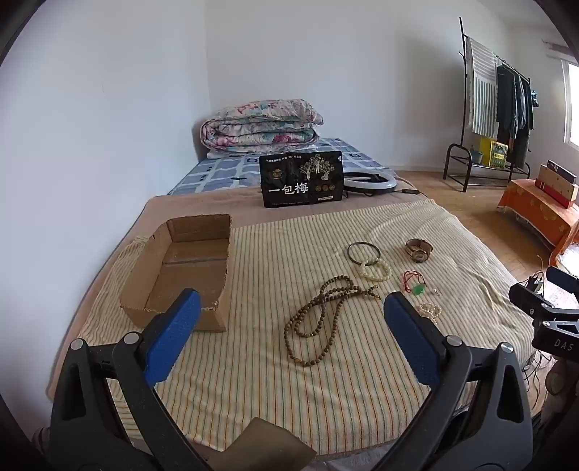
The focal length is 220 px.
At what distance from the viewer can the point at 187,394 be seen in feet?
0.67

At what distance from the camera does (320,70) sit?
1445 millimetres

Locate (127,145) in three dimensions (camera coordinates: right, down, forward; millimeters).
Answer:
(-525, -268, 543)

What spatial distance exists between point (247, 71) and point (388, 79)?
1.19 m

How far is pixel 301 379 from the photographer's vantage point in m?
0.23

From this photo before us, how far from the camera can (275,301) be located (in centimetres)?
34.5

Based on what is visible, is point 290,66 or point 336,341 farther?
point 290,66

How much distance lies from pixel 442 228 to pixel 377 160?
1596 mm

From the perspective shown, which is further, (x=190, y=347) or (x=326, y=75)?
(x=326, y=75)

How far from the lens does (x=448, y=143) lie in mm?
1816

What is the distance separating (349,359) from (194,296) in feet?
0.79

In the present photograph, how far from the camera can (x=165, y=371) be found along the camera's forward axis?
63mm

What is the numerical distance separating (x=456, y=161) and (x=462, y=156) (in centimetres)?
16.2

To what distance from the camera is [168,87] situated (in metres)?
0.78

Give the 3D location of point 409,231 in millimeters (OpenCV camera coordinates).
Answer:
(291, 8, 490)

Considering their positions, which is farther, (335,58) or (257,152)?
(335,58)

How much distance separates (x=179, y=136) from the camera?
0.97 meters

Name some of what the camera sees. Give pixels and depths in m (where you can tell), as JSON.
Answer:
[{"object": "folded quilt", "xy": [259, 125], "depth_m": 1.224}, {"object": "open cardboard box", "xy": [181, 268], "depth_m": 0.406}, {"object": "black snack bag", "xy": [301, 179], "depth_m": 0.615}, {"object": "watch", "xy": [419, 250], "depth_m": 0.396}, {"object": "long brown bead necklace", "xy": [335, 322]}, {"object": "orange-covered stand", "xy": [539, 214]}]
